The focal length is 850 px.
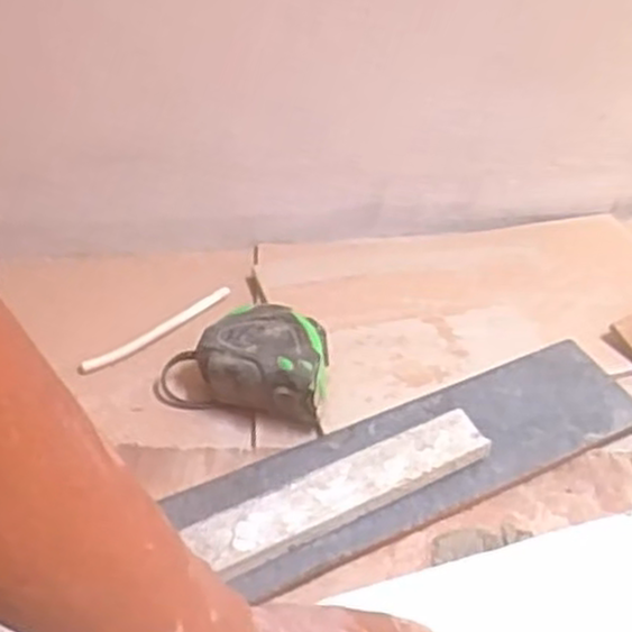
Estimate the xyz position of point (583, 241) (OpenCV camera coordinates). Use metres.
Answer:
(0.243, -0.068, 0.776)

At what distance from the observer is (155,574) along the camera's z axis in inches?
11.61

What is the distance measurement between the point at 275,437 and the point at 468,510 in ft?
0.454

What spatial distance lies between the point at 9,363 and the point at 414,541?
363 mm

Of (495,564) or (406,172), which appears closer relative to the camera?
(495,564)

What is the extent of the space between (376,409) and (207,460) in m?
0.125

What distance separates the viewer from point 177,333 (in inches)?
26.29

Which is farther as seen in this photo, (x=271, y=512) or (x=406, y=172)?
(x=406, y=172)

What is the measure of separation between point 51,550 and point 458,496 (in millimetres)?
347

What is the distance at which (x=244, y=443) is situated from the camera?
596 mm

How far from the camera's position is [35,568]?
259 mm

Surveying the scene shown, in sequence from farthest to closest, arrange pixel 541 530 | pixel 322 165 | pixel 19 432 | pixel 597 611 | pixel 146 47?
pixel 322 165
pixel 146 47
pixel 541 530
pixel 597 611
pixel 19 432

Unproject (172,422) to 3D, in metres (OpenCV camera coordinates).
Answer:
(-0.103, 0.076, 0.617)

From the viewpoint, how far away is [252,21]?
604mm

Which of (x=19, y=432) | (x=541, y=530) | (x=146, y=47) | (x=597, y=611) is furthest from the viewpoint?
(x=146, y=47)

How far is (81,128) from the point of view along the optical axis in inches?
26.30

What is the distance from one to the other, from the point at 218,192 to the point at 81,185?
0.112 metres

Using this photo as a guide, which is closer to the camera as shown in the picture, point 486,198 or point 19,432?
point 19,432

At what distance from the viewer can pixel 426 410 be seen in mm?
603

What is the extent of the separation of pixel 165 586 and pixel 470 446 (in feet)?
1.001

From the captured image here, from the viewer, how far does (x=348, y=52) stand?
631mm

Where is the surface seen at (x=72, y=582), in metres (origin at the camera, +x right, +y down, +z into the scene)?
(-0.075, 0.082, 0.270)

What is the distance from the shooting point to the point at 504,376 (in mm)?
636
